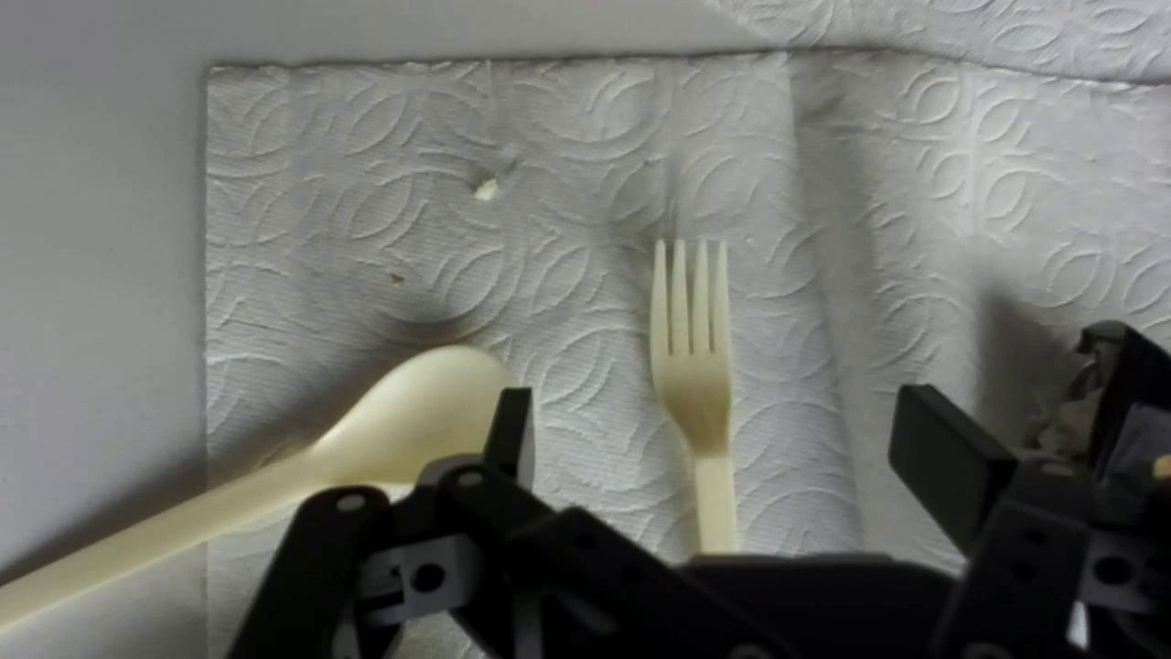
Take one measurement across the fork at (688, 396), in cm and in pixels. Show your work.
Physical size ≈ 2.1 cm
Endpoints: (659, 397), (730, 395)
Size in the image = √((730 - 659)² + (397 - 395)²) = 71 px
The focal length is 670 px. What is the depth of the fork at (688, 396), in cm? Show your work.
Distance from the camera = focal length × physical size / size in the image = 670 × 2.1 / 71 = 19.8 cm
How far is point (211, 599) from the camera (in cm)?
17.1
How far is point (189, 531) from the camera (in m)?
0.166
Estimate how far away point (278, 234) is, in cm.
19.0
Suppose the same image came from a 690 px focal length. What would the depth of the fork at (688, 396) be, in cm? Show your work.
Distance from the camera = focal length × physical size / size in the image = 690 × 2.1 / 71 = 20.4 cm
